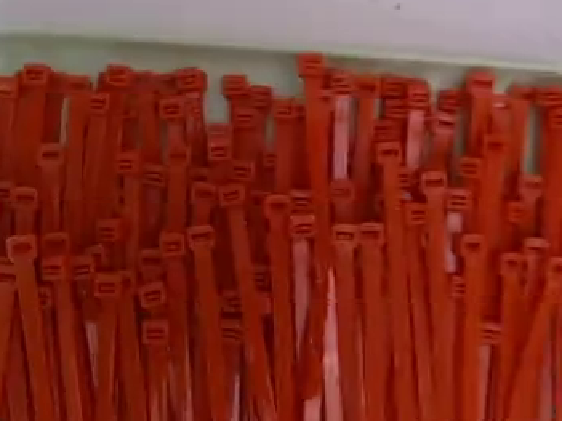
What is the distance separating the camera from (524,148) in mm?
240

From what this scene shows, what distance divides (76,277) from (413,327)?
118 mm

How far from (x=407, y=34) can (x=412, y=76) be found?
0.064 ft

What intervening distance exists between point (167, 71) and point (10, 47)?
0.188ft

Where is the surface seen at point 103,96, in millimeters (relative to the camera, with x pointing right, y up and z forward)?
(-63, 40, 218)

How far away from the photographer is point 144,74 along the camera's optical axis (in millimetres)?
226

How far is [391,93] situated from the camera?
23.4cm

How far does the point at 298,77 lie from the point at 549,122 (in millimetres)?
97

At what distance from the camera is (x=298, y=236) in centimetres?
21.7

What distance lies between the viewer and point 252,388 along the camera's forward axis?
0.721ft

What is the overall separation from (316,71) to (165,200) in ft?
0.23

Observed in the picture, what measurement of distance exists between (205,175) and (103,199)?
37 mm

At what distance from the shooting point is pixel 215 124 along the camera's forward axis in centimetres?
22.9

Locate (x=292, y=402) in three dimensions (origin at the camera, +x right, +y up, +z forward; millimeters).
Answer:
(4, -66, 221)

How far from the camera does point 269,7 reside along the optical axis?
239 mm

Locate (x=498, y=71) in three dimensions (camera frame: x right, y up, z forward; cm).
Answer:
(8.4, 5.4, 23.7)

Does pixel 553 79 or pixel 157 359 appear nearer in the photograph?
pixel 157 359

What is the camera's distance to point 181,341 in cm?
21.9

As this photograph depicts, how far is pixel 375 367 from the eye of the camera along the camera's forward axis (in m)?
0.22

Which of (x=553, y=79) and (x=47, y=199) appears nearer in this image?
(x=47, y=199)

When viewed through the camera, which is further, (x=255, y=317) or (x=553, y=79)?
(x=553, y=79)
